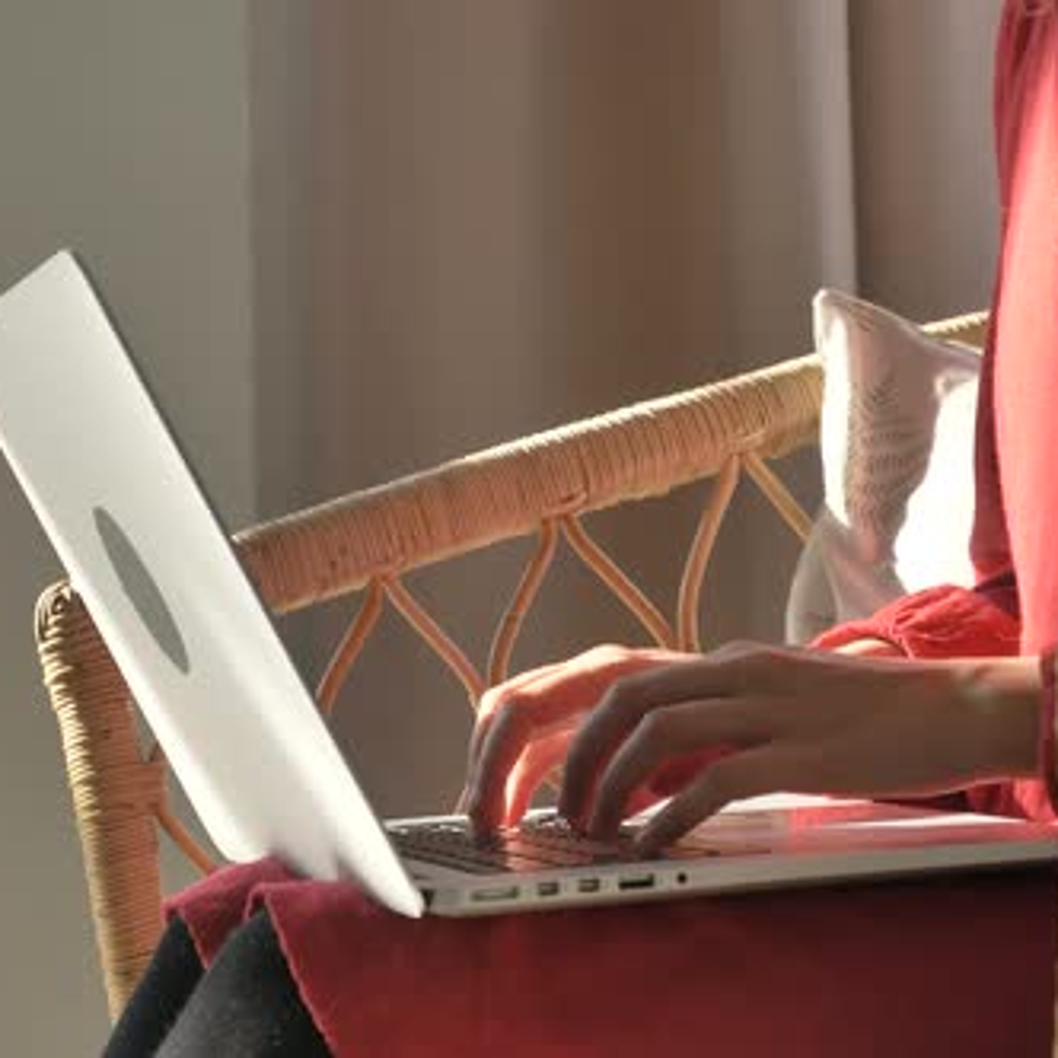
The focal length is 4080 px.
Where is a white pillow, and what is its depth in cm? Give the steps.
Position in the image: (887, 466)
Edges: (871, 613), (900, 317)
Size in the image = √((900 − 871)² + (613 − 317)²) = 297 px
True size ≈ 14.0 cm
Depth = focal length × true size / size in the image = 4080 × 14.0 / 297 = 192.3 cm
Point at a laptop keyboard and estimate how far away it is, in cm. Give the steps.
Position in the image: (524, 846)
Edges: (390, 836), (718, 852)
Size in the image = √((718 − 390)² + (852 − 836)²) = 328 px
True size ≈ 11.3 cm
Depth = focal length × true size / size in the image = 4080 × 11.3 / 328 = 140.6 cm
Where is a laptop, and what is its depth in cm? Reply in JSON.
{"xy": [275, 712], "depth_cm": 128.8}
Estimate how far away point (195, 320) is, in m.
2.369
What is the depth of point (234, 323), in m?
2.376
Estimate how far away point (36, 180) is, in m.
2.338
